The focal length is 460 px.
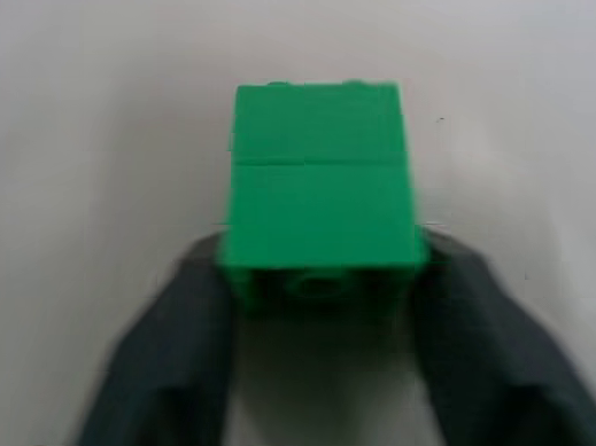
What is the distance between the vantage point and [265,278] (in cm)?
7.7

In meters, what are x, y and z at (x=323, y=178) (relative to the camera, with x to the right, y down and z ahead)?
(0.004, -0.008, 0.076)

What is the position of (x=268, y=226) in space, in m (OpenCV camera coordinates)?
(-0.005, 0.000, 0.073)

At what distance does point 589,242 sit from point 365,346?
0.064 metres

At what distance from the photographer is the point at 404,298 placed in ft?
0.292

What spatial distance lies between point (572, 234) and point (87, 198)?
0.122 metres

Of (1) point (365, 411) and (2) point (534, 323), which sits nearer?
(2) point (534, 323)

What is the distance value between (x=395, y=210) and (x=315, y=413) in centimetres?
4.2

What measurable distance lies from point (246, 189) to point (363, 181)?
0.065ft

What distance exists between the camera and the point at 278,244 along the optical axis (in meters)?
0.072

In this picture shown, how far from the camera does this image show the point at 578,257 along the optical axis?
0.353 feet

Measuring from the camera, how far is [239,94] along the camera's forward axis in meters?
0.085

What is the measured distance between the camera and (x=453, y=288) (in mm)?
74

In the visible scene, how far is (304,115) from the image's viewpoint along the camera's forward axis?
0.270ft

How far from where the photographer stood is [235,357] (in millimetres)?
90

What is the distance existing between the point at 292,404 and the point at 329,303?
0.068ft

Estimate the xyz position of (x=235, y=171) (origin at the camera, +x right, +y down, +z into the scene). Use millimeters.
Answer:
(-11, -9, 78)

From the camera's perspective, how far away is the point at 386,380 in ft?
0.292
